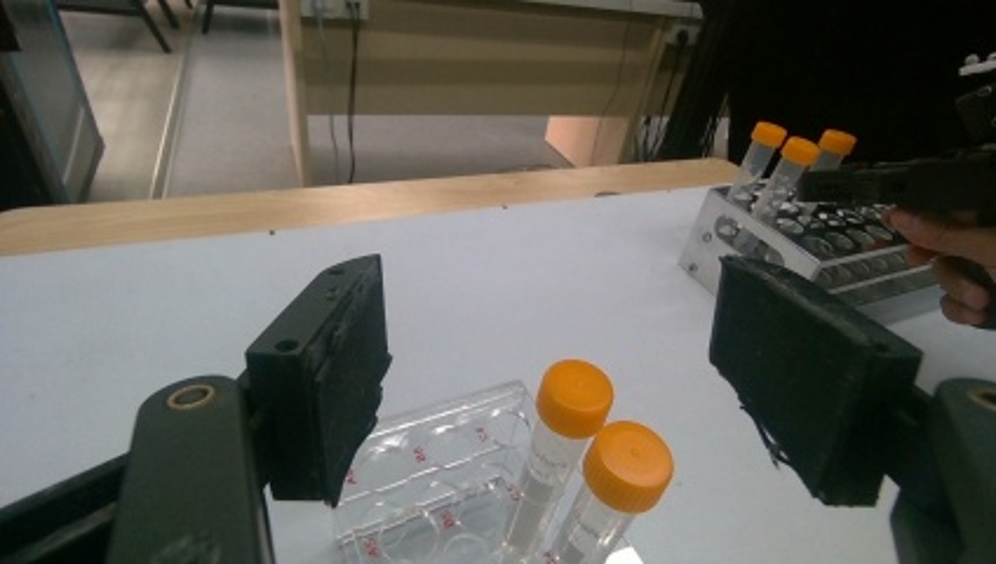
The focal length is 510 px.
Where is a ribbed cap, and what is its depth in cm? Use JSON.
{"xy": [628, 466], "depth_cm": 12.5}
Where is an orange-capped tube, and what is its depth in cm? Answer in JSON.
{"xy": [576, 393], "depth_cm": 14.2}
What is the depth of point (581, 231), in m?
0.457
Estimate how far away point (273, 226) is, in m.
0.428
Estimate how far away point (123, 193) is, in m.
1.619
